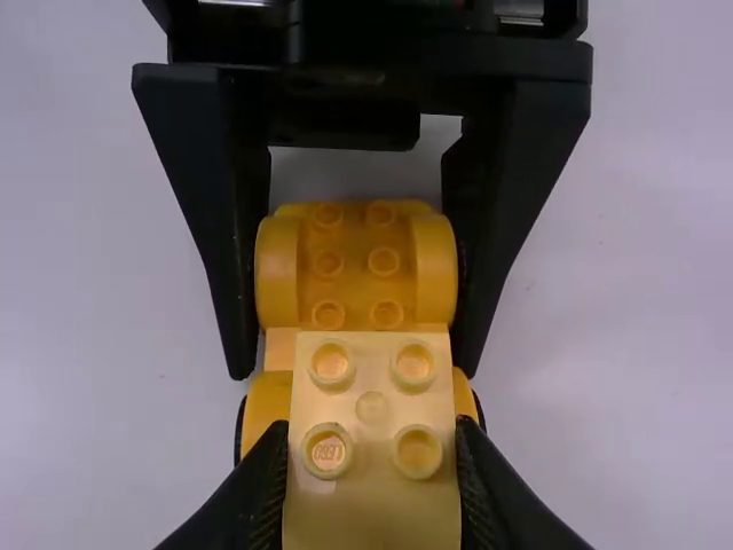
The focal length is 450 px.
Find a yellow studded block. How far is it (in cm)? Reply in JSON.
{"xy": [372, 484], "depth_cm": 8.0}
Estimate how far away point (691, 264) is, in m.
0.161
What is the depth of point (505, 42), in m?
0.095
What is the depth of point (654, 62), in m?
0.207
